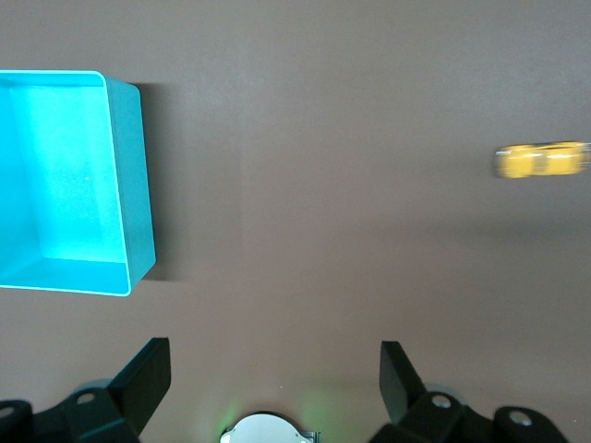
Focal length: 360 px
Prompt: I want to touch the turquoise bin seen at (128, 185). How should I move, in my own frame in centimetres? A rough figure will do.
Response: left 24, up 9, forward 37

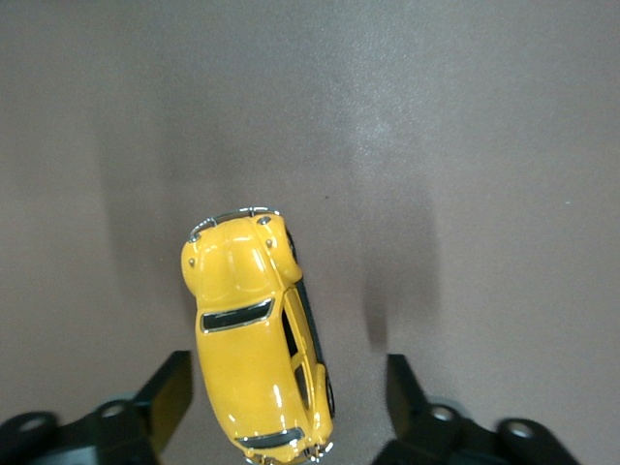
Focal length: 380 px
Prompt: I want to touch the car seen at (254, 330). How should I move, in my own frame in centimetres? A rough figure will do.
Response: left 1, up 3, back 2

